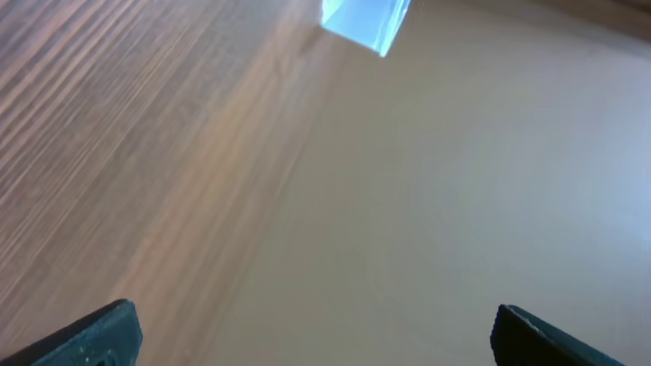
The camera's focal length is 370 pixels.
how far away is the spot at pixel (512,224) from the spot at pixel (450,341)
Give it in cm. The distance is about 25.1 centimeters.
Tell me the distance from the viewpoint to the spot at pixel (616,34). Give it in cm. The depth is 91.4 centimeters.
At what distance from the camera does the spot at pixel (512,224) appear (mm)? The depth is 694 millimeters.
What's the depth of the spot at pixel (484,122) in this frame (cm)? Approximately 78.2 centimeters.
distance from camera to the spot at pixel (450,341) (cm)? Approximately 60.2 centimeters.
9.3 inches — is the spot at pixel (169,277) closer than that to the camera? No.
